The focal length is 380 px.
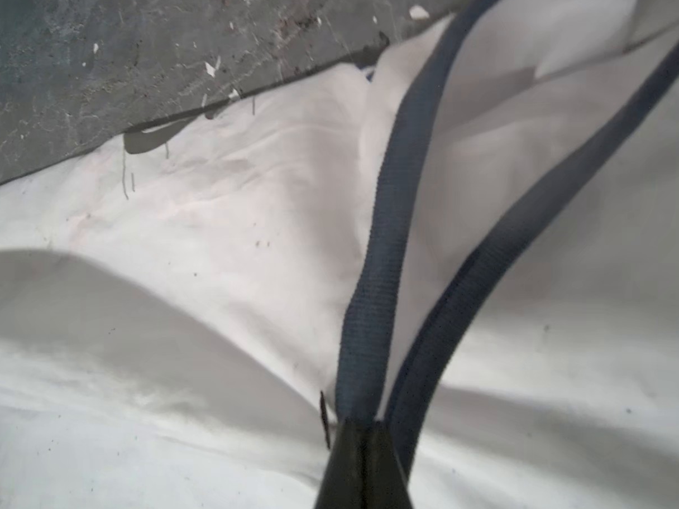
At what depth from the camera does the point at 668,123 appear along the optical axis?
117mm

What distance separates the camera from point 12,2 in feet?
1.02

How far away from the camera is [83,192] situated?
0.875 feet

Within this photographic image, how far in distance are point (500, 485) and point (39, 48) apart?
0.41 metres

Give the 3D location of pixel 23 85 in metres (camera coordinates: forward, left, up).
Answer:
(0.314, 0.253, 0.129)

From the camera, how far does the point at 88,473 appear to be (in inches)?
12.13

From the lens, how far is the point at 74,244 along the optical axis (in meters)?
0.27

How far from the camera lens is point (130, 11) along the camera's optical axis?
0.25 m

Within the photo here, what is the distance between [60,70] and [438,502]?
362mm

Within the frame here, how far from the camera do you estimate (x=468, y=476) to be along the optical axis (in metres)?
0.15

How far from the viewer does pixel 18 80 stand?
317 millimetres

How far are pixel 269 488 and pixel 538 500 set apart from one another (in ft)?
0.46

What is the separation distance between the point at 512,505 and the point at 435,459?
0.03 meters

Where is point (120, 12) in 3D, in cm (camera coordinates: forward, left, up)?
(25.3, 14.6, 15.3)

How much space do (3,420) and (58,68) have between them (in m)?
0.29

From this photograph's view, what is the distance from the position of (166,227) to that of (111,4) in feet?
0.52

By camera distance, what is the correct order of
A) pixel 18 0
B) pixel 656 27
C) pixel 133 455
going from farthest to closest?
1. pixel 18 0
2. pixel 133 455
3. pixel 656 27

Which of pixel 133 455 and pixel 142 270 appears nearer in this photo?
pixel 142 270

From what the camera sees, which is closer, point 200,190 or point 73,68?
point 200,190

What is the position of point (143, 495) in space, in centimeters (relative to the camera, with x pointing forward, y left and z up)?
(27.8, 13.1, -15.1)

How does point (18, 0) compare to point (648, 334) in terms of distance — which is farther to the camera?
point (18, 0)

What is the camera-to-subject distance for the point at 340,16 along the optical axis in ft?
0.58

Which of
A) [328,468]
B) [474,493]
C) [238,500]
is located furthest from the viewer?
[238,500]
